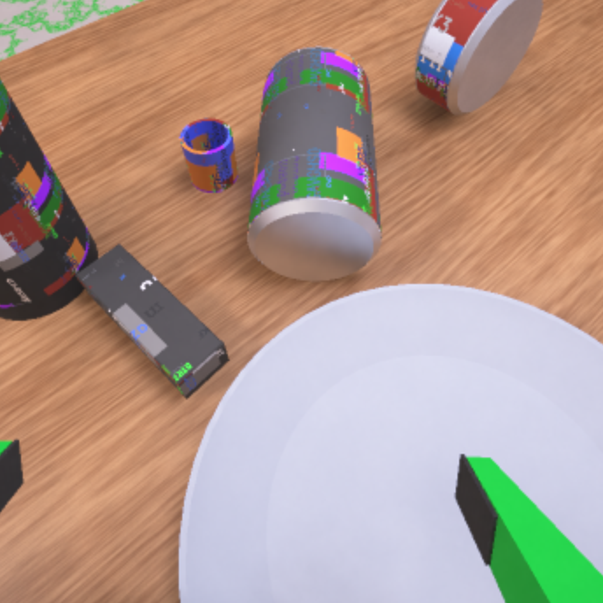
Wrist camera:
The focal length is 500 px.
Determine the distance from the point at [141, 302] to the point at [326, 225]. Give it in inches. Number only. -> 3.8
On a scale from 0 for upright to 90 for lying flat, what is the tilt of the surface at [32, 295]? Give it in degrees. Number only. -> 0
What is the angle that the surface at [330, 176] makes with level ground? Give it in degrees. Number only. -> 12
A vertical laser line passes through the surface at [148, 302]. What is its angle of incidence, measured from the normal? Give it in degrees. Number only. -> 0
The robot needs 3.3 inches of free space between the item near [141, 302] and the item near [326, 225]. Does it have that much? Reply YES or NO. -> NO.
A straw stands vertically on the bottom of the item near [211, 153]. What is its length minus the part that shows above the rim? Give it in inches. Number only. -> 1.2
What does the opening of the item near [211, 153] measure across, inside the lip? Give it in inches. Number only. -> 1.0
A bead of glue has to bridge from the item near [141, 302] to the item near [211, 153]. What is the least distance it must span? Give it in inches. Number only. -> 2.6
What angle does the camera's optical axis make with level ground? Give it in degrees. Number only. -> 61
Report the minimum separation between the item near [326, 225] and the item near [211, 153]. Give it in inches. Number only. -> 0.6
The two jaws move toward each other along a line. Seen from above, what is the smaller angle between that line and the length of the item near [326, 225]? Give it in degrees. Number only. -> 89
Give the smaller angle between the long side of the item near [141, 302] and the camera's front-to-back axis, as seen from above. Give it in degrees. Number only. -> 47
